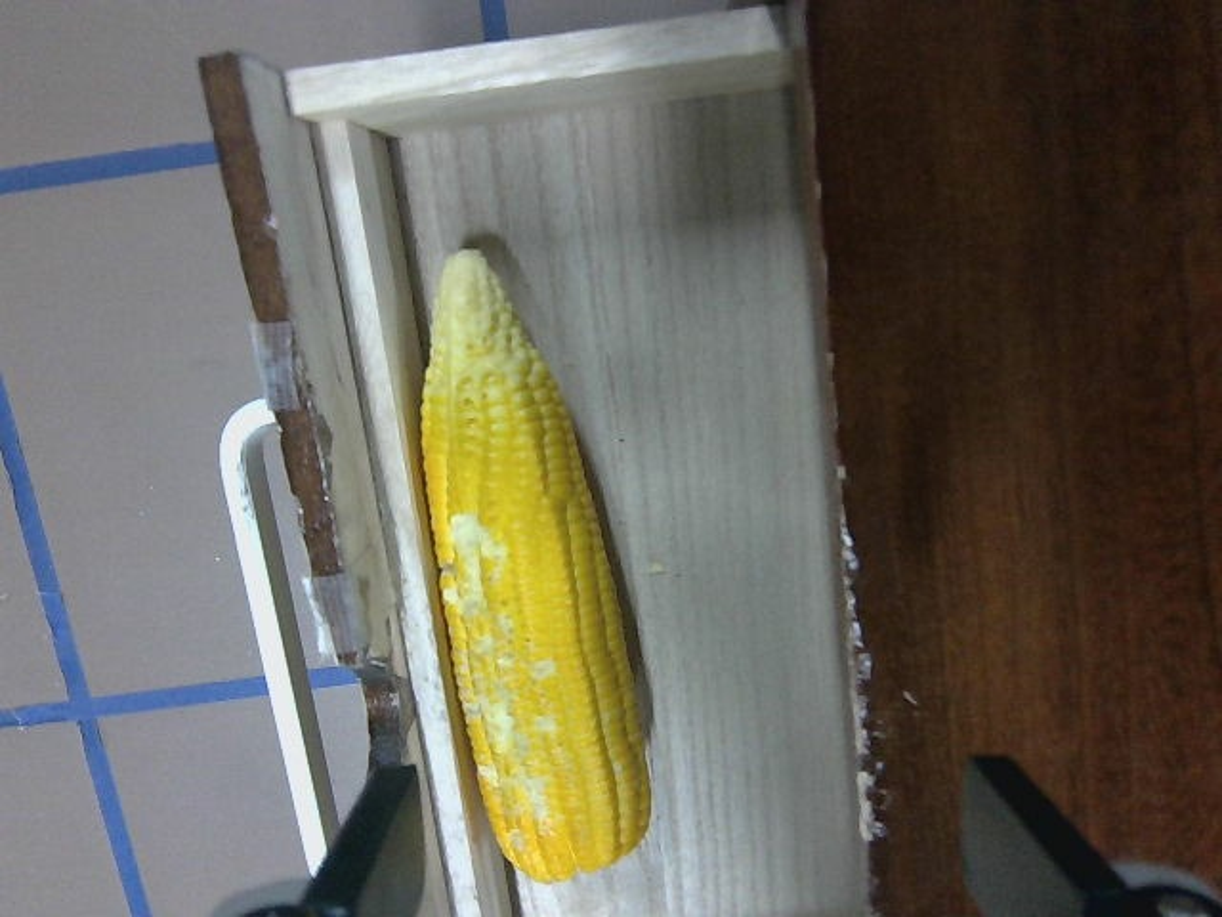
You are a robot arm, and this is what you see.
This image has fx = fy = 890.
What is the longest measurement of the corn?
A. 0.193 m B. 0.131 m
Answer: A.
Could you tell me the width of the corn?
A. 0.028 m B. 0.050 m
Answer: B.
How far do you reckon the pulled-out drawer located at (x=726, y=381) is from the corn located at (x=535, y=650)?
A. 0.221 m B. 0.052 m C. 0.107 m
Answer: C.
